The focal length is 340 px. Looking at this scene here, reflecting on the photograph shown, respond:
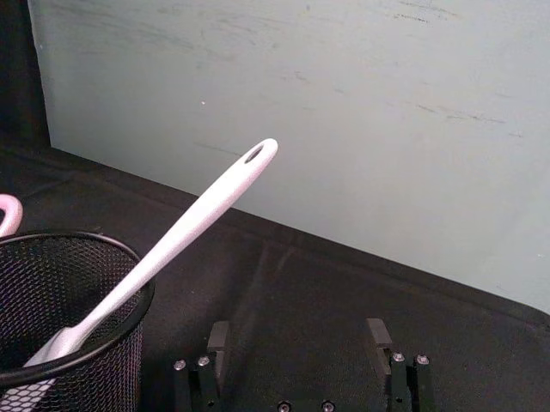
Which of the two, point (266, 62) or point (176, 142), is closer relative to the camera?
point (266, 62)

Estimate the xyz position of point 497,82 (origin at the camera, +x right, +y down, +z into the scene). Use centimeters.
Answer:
(36.6, -20.4, 55.1)

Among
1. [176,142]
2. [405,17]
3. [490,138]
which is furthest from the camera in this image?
[176,142]

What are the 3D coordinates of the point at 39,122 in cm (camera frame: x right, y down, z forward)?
(-56.4, -20.2, 80.3)

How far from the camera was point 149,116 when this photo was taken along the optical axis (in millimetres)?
759

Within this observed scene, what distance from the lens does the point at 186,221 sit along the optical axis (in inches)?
5.54

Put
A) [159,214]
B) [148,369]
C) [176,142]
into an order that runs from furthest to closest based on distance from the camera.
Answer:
[176,142] > [159,214] > [148,369]

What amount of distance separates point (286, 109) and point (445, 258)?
1.488 ft

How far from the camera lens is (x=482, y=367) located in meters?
0.291

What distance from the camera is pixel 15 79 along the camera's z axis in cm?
73.9

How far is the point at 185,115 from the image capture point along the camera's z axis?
2.409 ft

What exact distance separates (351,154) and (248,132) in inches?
8.49

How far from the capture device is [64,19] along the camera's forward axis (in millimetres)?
718

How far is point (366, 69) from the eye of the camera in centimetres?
59.7

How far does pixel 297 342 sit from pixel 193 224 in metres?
0.184

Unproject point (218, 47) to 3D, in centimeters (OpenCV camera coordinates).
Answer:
(-10.8, -30.9, 65.3)

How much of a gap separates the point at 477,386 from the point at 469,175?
449mm

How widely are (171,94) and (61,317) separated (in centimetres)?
61.7

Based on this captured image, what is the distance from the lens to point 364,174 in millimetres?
679

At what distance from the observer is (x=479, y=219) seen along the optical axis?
65.2 cm

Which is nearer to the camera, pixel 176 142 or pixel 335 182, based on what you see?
pixel 335 182

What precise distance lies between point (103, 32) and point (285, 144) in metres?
0.452

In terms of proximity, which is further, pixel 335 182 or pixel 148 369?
pixel 335 182
